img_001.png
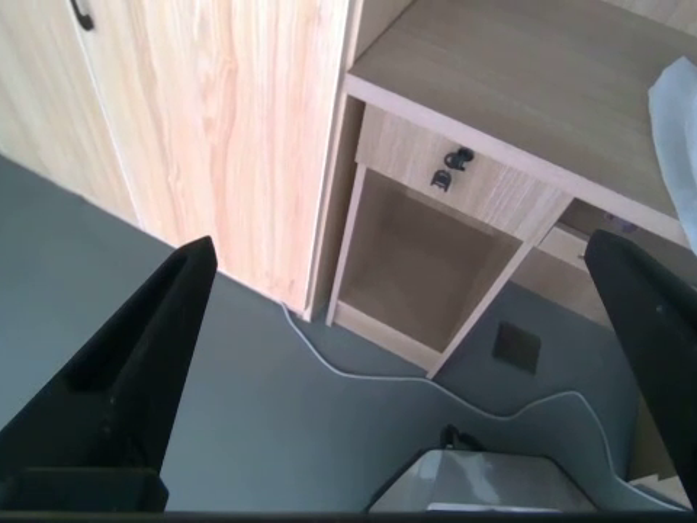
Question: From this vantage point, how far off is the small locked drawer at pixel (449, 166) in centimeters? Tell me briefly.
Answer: Looks like 59.2 cm.

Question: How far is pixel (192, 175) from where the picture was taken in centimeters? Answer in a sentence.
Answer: The camera is 85.8 cm from pixel (192, 175).

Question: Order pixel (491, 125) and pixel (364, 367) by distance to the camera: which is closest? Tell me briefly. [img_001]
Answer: Pixel (491, 125), I think.

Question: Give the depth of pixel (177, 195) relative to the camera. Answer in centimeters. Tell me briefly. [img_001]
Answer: 92.6 cm or so.

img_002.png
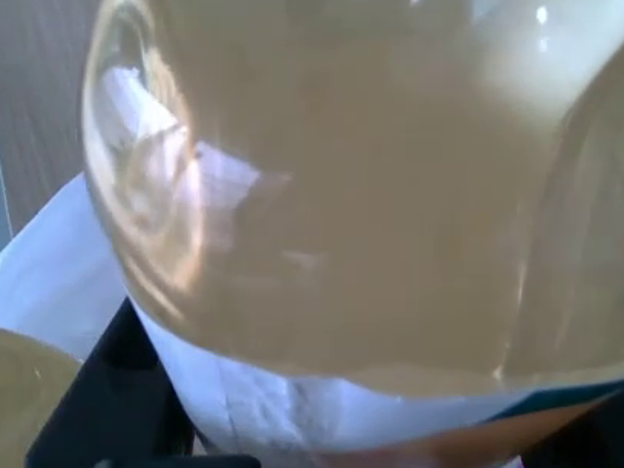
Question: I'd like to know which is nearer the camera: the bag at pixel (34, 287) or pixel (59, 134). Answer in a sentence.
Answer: That would be the bag at pixel (34, 287).

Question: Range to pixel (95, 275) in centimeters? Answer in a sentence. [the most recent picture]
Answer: It's roughly 24.6 cm from the lens.

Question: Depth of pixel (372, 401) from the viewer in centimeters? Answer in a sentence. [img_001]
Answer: That's 104.5 cm.

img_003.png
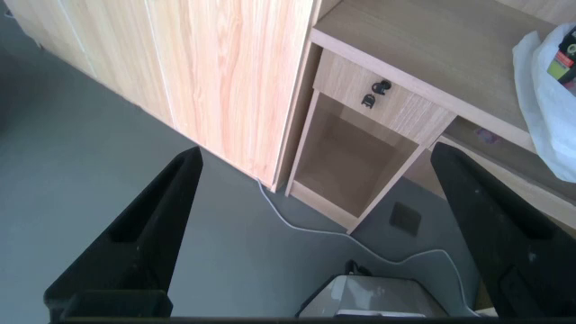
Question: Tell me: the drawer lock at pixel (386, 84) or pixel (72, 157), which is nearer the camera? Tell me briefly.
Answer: Looks like the drawer lock at pixel (386, 84).

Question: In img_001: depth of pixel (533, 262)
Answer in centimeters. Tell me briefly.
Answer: 118.0 cm.

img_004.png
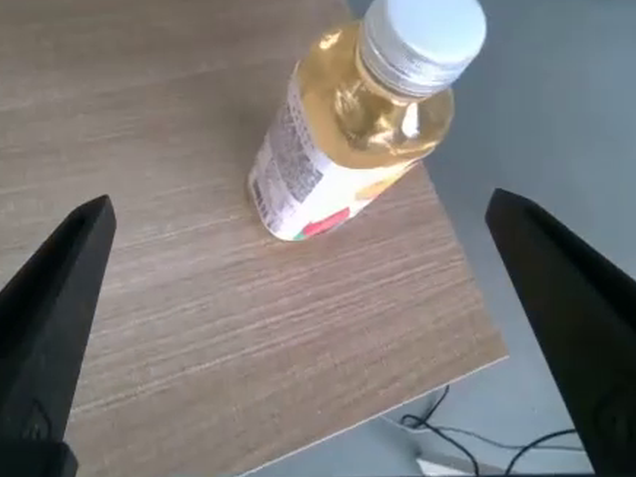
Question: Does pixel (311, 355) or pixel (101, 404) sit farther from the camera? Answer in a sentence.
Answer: Pixel (311, 355) is deeper.

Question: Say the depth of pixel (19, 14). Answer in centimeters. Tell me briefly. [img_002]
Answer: Somewhere near 46.4 cm.

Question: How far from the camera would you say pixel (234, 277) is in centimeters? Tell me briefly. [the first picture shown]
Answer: 106.6 cm or so.

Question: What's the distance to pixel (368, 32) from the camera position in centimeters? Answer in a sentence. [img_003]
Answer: The depth is 57.0 cm.

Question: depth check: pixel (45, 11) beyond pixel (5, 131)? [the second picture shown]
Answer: yes

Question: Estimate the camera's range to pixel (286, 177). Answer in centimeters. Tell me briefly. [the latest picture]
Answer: Maybe 25.2 cm.

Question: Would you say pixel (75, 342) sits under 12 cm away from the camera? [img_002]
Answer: no

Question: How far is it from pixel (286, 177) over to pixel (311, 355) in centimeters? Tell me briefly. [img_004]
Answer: Roughly 11.9 cm in a straight line.

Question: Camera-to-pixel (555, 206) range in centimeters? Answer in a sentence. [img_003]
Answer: It's roughly 56.2 cm from the lens.

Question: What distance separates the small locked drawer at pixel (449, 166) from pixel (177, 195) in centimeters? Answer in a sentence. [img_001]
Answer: It comes to 56.5 cm.

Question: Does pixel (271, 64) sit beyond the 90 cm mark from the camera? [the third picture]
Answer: no

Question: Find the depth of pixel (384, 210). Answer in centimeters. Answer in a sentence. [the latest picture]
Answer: I'd say 35.9 cm.

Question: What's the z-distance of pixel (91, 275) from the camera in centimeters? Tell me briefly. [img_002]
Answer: About 24.5 cm.

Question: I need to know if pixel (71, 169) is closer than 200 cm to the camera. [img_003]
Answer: yes

